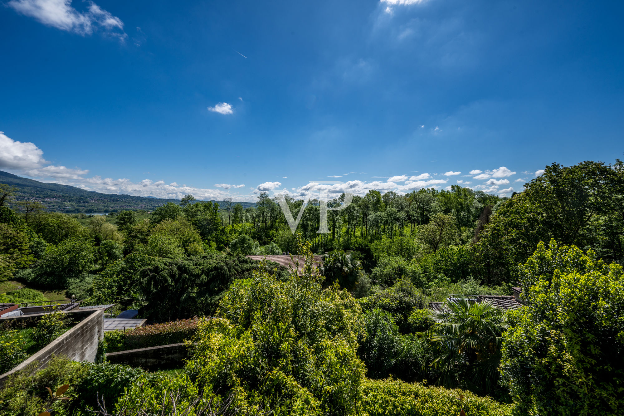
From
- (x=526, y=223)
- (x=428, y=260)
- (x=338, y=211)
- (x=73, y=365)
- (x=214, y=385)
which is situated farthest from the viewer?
(x=338, y=211)

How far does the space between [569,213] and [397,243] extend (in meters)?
18.0

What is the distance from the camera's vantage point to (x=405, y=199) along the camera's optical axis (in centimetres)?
5369

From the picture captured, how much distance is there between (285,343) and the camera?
5094 mm

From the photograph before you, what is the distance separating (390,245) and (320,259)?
12.2 meters

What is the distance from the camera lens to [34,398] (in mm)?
5676

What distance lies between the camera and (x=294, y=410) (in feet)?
13.3

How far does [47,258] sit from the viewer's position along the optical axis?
25.3m

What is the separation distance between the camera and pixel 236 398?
4.16m

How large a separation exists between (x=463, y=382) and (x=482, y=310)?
2.54m

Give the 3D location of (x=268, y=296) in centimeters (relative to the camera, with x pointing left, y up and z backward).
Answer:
(131, -266, -671)

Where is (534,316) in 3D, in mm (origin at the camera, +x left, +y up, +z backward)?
(-4920, -2410, -4906)

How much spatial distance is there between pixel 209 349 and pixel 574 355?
7.41 m

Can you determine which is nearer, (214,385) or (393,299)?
(214,385)

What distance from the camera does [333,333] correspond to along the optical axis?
6.63 m

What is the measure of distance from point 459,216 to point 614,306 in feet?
158

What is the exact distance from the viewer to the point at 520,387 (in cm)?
489

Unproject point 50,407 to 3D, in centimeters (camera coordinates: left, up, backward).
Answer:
(709, -540, -601)

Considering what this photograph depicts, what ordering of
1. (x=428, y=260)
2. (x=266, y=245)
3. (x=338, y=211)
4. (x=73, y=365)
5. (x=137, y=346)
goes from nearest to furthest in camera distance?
1. (x=73, y=365)
2. (x=137, y=346)
3. (x=428, y=260)
4. (x=266, y=245)
5. (x=338, y=211)

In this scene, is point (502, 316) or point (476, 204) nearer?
point (502, 316)

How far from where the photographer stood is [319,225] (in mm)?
44469

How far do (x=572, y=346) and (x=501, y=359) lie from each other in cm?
164
